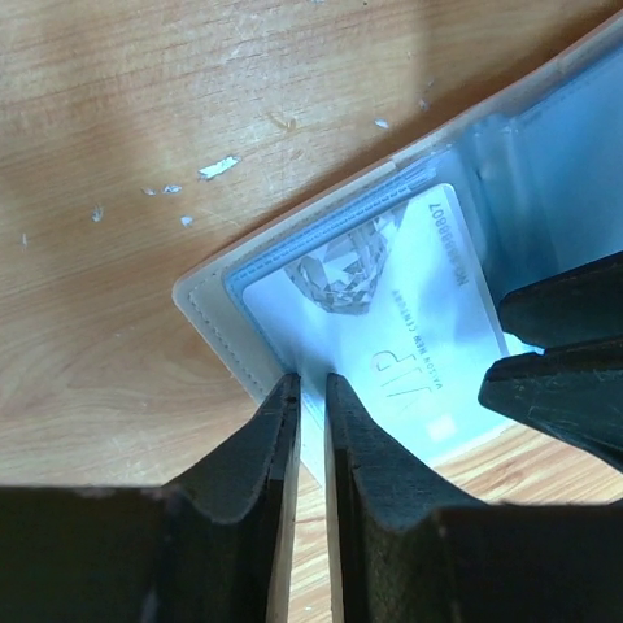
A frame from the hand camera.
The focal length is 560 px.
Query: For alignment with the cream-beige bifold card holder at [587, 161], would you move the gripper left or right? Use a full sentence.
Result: To reach the cream-beige bifold card holder at [587, 161], the hand has to go right.
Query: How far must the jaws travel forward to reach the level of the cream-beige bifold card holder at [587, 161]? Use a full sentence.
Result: Counting only the direction the gripper points, the cream-beige bifold card holder at [587, 161] is ahead of the jaw tips by 4.0 centimeters.
